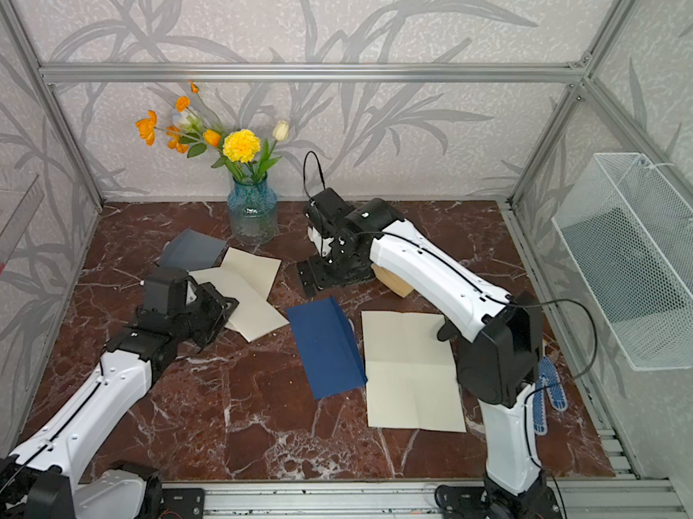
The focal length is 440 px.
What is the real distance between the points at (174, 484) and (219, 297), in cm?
35.3
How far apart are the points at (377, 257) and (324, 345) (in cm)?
40.1
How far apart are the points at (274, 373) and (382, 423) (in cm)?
23.3
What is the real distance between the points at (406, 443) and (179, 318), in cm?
49.2
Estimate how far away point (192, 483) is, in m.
0.782
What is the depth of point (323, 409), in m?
0.867
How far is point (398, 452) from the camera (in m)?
0.816
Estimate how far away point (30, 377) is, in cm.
96.1
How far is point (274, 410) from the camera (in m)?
0.864
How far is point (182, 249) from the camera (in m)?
1.127
